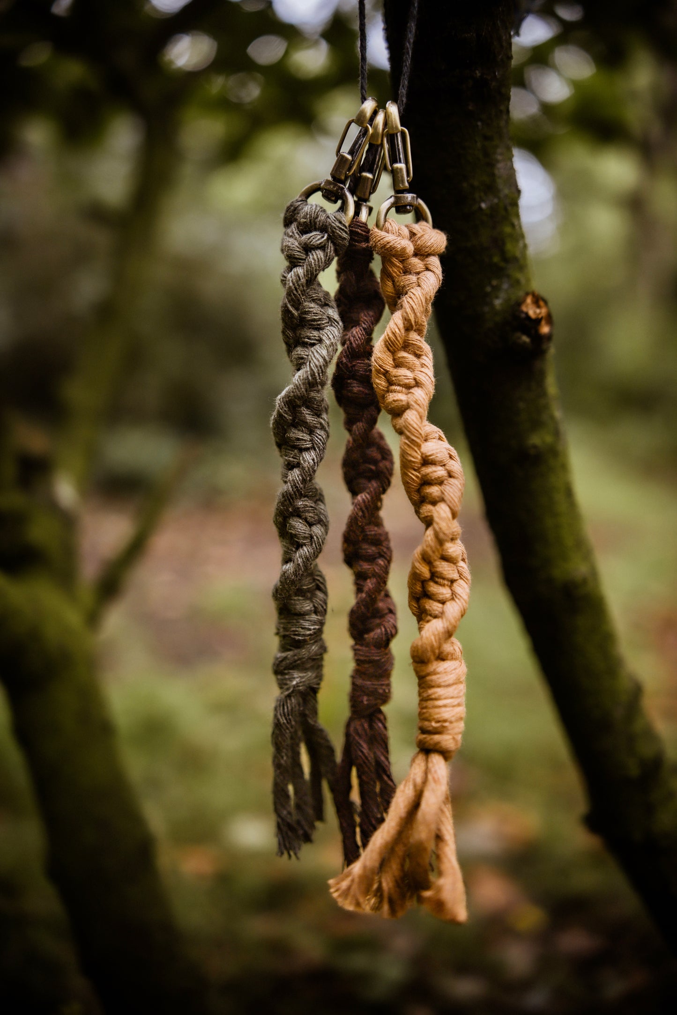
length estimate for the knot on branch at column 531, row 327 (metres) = 0.02
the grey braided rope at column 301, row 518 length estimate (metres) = 0.20
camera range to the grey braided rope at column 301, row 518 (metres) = 0.24
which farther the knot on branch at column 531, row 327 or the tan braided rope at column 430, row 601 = knot on branch
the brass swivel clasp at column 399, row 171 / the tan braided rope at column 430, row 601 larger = tan braided rope
